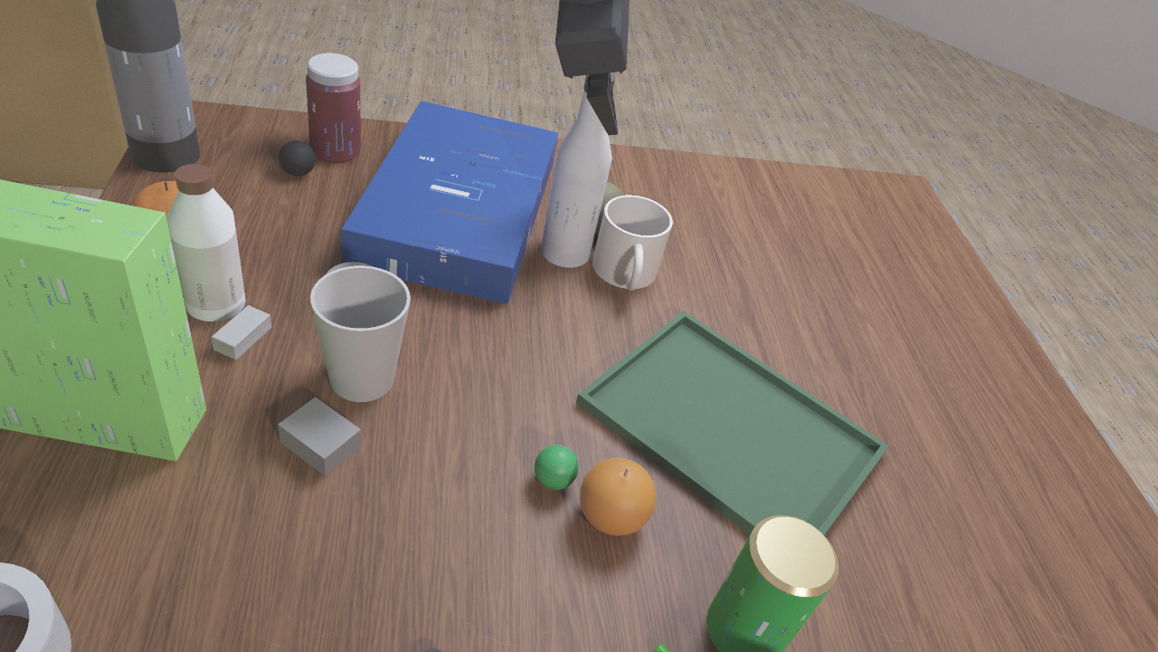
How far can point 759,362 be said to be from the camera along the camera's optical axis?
2.927 ft

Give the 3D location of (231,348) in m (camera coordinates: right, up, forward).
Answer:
(-0.329, -0.021, 0.779)

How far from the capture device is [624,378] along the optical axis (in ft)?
2.81

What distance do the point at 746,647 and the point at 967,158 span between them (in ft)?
8.32

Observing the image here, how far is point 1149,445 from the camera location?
1.86m

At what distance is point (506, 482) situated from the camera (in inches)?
29.18

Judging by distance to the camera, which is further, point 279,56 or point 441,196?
point 279,56

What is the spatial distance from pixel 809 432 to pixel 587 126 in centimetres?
39.2

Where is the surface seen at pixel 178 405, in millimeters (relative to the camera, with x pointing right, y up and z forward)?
(-331, -65, 681)

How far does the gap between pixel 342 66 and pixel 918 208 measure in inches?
32.61

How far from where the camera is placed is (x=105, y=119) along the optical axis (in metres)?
1.76

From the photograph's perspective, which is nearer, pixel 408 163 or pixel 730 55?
pixel 408 163

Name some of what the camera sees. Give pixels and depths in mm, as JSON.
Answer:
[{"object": "box", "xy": [453, 202], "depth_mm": 943}, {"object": "can", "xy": [772, 587], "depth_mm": 576}]

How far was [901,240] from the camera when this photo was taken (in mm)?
1145

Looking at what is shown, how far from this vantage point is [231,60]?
239.0 cm

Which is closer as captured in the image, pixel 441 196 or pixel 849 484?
pixel 849 484

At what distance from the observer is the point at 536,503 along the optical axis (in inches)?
28.74

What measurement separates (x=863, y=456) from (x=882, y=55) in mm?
2858
